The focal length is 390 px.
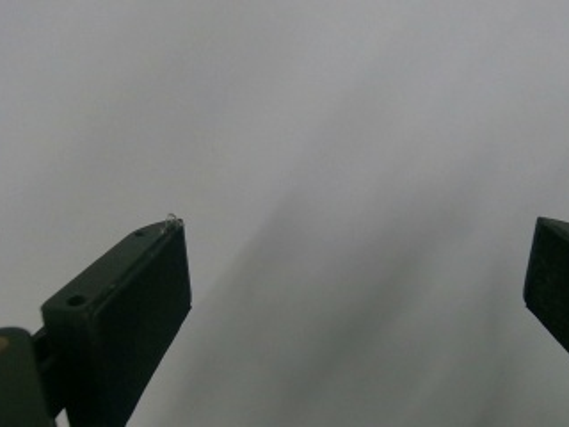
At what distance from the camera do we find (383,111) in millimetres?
130

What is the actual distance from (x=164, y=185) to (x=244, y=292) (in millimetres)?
48

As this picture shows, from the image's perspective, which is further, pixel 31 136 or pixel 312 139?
pixel 31 136

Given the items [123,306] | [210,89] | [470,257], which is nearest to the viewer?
[123,306]

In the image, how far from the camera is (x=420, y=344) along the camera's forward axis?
0.12 meters

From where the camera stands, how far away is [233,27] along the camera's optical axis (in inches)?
5.66

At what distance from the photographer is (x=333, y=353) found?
12.6cm

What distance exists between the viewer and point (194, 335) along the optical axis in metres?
0.14

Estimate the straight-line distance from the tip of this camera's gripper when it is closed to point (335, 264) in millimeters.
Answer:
19

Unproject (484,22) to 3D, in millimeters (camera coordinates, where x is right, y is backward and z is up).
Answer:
(68, -126, 66)

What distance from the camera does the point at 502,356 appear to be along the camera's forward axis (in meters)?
0.12

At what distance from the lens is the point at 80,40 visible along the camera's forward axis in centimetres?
15.5

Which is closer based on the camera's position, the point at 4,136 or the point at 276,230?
the point at 276,230

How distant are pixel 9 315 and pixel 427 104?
16.8 centimetres

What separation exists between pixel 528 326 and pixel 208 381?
0.11 meters

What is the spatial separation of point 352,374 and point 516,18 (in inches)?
5.19

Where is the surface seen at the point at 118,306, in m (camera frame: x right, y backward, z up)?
(-0.028, -0.068, -0.016)

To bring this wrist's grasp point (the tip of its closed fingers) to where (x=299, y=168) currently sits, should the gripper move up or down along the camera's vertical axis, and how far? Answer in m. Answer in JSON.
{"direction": "up", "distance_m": 0.023}

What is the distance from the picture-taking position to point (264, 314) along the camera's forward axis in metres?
0.13

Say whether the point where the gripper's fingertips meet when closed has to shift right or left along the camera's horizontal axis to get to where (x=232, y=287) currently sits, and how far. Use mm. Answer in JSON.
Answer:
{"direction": "left", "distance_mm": 36}

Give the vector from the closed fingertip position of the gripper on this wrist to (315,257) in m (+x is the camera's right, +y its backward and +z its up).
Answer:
(-0.008, -0.017, -0.007)

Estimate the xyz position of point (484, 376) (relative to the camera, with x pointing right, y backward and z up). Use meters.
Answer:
(0.064, -0.118, -0.052)

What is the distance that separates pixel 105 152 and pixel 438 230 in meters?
0.12

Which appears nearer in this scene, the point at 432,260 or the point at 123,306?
the point at 123,306

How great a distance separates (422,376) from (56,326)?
0.344ft

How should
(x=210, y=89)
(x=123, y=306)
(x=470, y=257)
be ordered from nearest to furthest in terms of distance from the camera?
(x=123, y=306)
(x=470, y=257)
(x=210, y=89)

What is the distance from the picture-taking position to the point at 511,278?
11.9 cm
